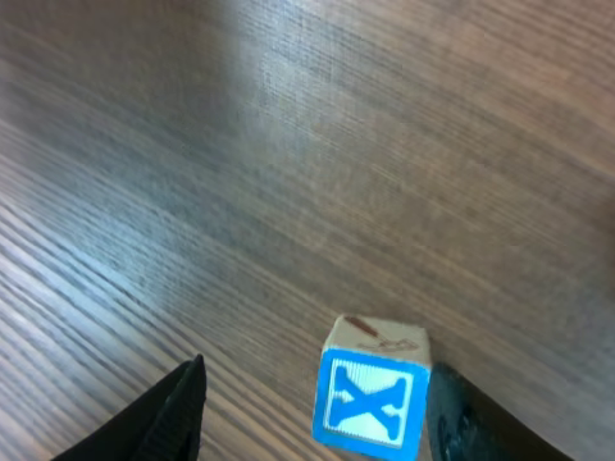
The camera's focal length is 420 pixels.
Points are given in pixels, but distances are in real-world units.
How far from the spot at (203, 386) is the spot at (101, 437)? 1.4 inches
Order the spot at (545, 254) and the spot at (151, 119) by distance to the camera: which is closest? the spot at (545, 254)
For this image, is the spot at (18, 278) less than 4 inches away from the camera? no
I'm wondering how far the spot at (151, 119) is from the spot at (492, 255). 4.9 inches
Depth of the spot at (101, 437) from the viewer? 2.4 inches
